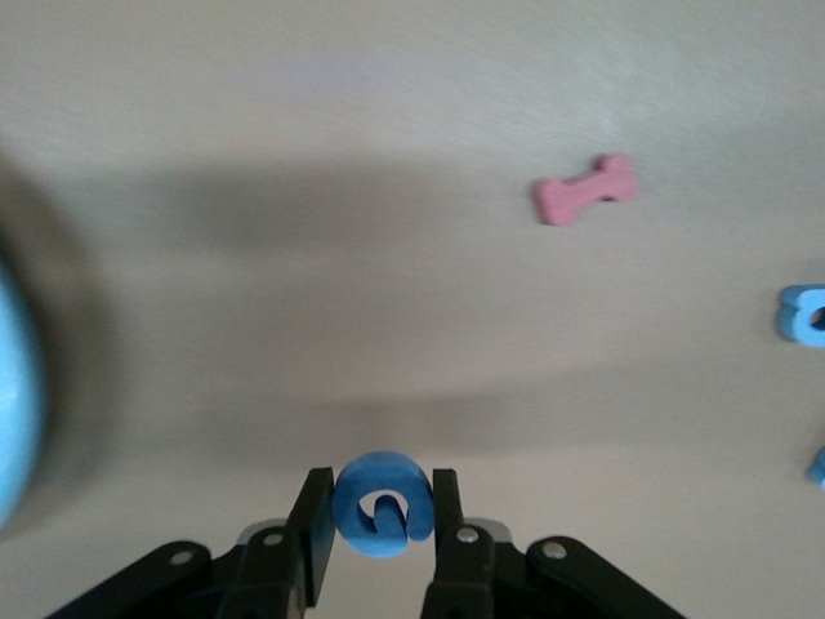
### How wide must the gripper open to fit around the rounded blue letter (centimeters)?
Something like 2.9 cm.

